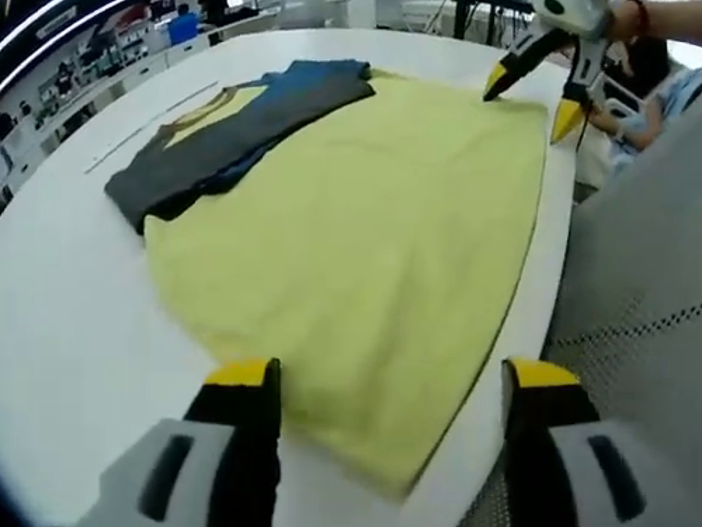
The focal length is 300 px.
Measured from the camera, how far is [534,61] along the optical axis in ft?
0.74

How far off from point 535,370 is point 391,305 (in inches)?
3.01

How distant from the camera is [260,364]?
105 mm

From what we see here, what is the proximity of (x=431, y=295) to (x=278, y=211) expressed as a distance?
0.373ft

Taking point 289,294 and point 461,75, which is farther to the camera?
point 461,75

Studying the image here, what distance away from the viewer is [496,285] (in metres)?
0.15

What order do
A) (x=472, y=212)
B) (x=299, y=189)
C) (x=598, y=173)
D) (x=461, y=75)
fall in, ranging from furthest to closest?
(x=598, y=173)
(x=461, y=75)
(x=299, y=189)
(x=472, y=212)

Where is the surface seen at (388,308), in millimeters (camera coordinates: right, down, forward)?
(18, 22, 146)

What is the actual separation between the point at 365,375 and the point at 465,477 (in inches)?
2.57

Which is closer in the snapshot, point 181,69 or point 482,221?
point 482,221

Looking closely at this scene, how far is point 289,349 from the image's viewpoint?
0.14 metres

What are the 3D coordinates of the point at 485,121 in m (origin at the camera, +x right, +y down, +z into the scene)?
(0.131, -0.141, 0.248)

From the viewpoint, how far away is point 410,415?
0.11 m

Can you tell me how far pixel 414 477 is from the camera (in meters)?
0.10

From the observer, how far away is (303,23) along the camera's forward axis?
2.06 meters

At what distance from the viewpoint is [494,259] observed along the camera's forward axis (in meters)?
0.16

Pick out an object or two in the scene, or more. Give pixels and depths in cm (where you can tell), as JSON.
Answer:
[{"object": "white counter", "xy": [52, 315]}, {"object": "yellow garment", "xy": [362, 225], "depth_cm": 18.0}]

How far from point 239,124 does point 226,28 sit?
2609 mm
